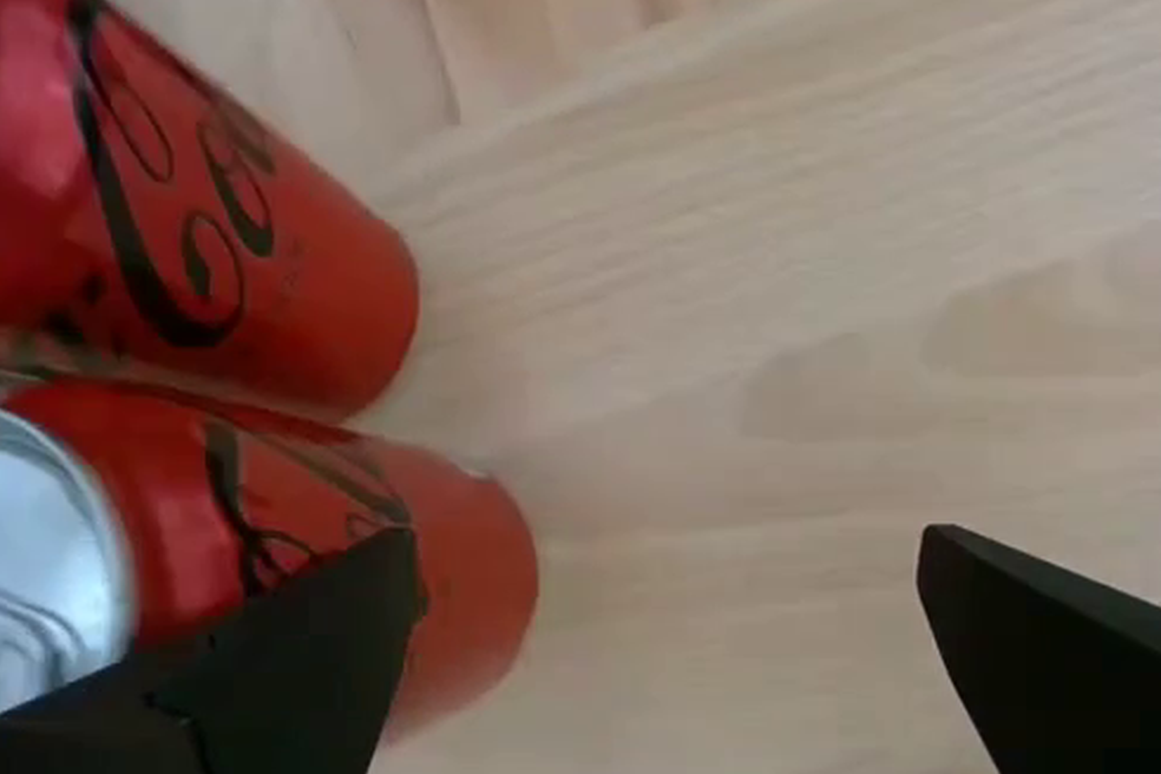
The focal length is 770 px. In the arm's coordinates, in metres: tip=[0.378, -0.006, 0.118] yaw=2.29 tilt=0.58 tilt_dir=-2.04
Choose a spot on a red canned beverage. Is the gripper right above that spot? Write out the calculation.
Red canned beverage: pixel (105, 237)
Going straight down, the gripper lands at: (726, 557)
Gap right in the image: about -0.082 m
Gap up in the image: about 0.045 m
Image right, in the arm's axes = (cos(yaw), sin(yaw)) = (cos(2.29), sin(2.29)) = (-0.659, 0.752)
Image up, in the arm's axes = (-sin(yaw), cos(yaw)) = (-0.752, -0.659)
Move = gap right * image right + gap up * image up = -0.082 * (-0.659, 0.752) + 0.045 * (-0.752, -0.659) = (0.020, -0.091) m
New position = tip + move = (0.378, -0.006) + (0.020, -0.091) = (0.398, -0.097) m
Length of the move = sqrt(0.020^2 + (-0.091)^2) = 0.093 m
Lined up (within 0.02 m)? 0.093 >= 0.02, so no
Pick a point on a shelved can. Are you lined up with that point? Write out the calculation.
Shelved can: pixel (88, 510)
Going straight down, the gripper lands at: (726, 557)
Gap right in the image: about -0.058 m
Gap up in the image: about 0.004 m
Image right, in the arm's axes = (cos(yaw), sin(yaw)) = (cos(2.29), sin(2.29)) = (-0.659, 0.752)
Image up, in the arm's axes = (-sin(yaw), cos(yaw)) = (-0.752, -0.659)
Move = gap right * image right + gap up * image up = -0.058 * (-0.659, 0.752) + 0.004 * (-0.752, -0.659) = (0.035, -0.046) m
New position = tip + move = (0.378, -0.006) + (0.035, -0.046) = (0.413, -0.052) m
Length of the move = sqrt(0.035^2 + (-0.046)^2) = 0.058 m
Lined up (within 0.02 m)? 0.058 >= 0.02, so no
